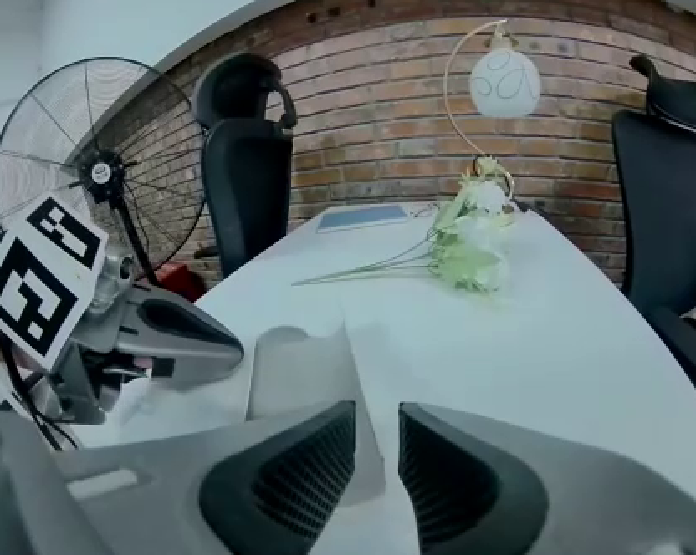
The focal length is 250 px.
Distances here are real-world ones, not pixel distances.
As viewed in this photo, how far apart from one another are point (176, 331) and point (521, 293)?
34.8 centimetres

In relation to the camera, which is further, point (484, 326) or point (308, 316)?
point (308, 316)

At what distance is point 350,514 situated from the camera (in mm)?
115

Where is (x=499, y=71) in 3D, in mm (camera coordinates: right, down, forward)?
(241, -351, 309)

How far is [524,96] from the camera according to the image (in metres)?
0.314

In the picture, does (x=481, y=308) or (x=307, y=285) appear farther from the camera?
(x=307, y=285)

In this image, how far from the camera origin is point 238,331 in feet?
0.965

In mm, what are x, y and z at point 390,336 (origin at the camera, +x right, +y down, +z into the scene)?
(41, 59, 244)

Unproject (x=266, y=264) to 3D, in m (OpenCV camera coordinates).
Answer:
(-0.149, -0.023, 0.462)

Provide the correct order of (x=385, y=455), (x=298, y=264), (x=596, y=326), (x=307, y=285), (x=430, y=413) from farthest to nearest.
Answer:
(x=298, y=264) → (x=307, y=285) → (x=596, y=326) → (x=385, y=455) → (x=430, y=413)

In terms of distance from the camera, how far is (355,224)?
0.579 meters

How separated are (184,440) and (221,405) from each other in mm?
159

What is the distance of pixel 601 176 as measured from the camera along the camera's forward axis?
0.510m

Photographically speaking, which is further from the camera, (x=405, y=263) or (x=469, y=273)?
(x=405, y=263)

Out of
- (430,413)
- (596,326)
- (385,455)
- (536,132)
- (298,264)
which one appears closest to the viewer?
(430,413)

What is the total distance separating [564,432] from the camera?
0.384 ft

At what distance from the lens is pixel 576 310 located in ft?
0.689

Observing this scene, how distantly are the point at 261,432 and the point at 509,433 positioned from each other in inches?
3.31

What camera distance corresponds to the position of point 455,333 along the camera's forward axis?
8.97 inches

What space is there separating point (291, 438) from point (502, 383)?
0.169 m

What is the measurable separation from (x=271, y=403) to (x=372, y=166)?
751 mm

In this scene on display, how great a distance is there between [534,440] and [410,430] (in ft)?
0.154

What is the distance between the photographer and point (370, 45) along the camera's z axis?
0.595 meters
